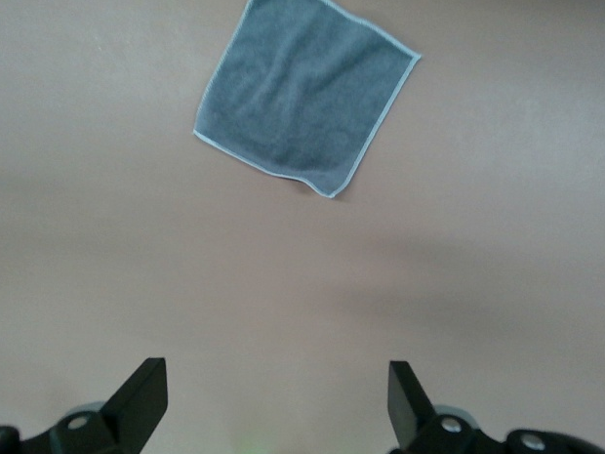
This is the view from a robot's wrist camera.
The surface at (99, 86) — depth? 0.511m or so.
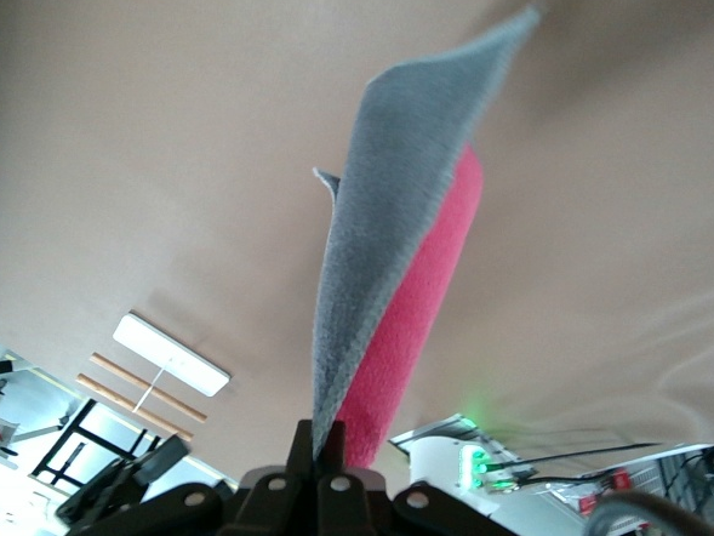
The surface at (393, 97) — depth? 0.187m or so.
